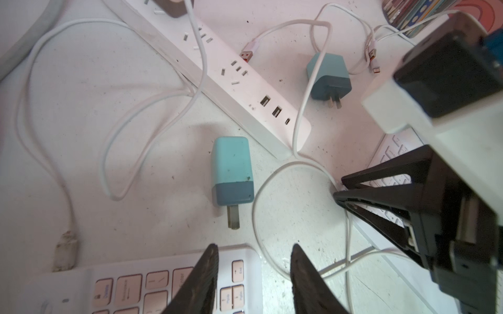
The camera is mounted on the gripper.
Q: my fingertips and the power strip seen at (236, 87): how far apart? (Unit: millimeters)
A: 122 mm
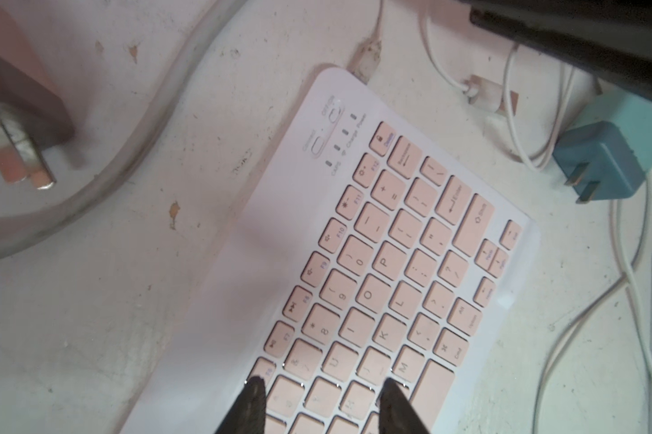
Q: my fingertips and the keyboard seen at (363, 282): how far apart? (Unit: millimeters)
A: 61 mm
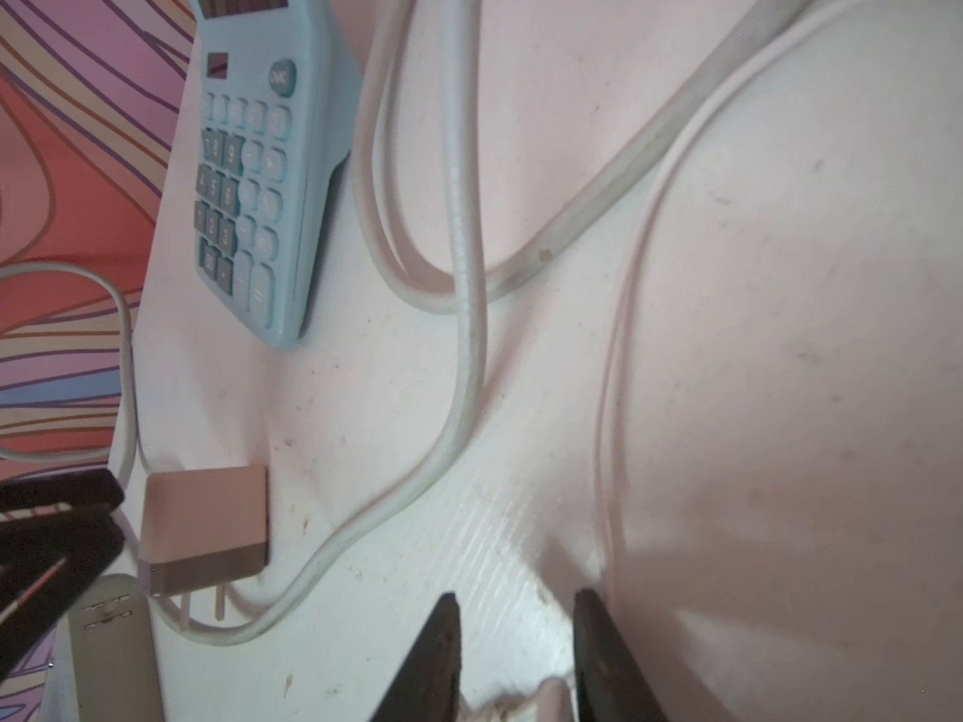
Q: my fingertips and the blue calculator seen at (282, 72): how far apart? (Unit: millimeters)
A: 186 mm
